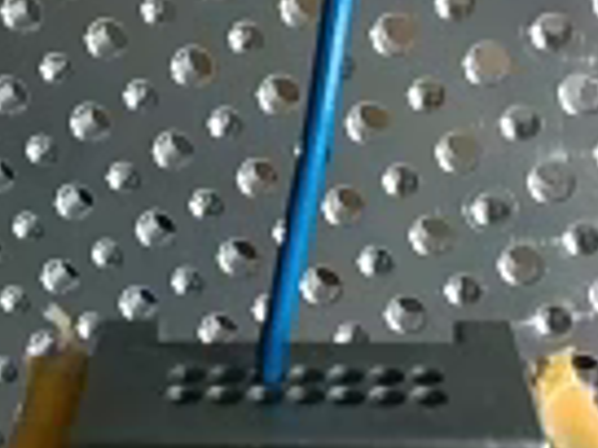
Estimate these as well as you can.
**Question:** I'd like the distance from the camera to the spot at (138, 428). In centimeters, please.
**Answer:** Approx. 11.8 cm.

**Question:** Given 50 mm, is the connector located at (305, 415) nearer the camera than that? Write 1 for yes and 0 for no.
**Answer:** 0

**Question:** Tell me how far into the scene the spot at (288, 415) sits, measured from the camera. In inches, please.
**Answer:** Approx. 4.7 in.

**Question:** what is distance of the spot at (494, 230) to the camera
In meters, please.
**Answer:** Approx. 0.283 m.

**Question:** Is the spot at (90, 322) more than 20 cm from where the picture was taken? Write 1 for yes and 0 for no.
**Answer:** 1

